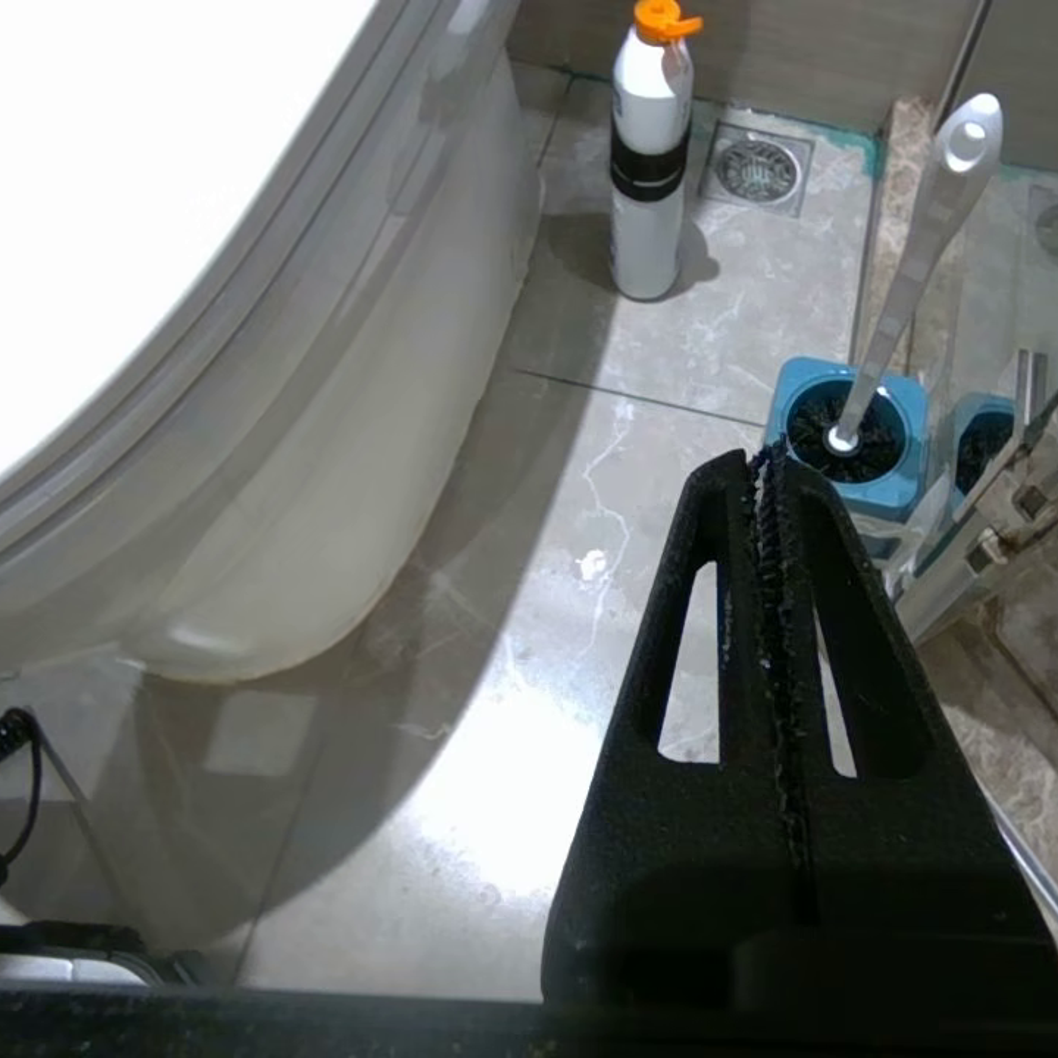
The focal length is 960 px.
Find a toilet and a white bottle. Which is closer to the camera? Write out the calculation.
Toilet: at (124, 247), depth ≈ 32.3 cm
White bottle: at (653, 75), depth ≈ 64.8 cm
Depths: 32.3 < 64.8
Closer to the camera: toilet
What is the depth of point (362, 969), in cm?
62.8
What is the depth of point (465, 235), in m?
0.676
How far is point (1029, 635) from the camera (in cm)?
71.8
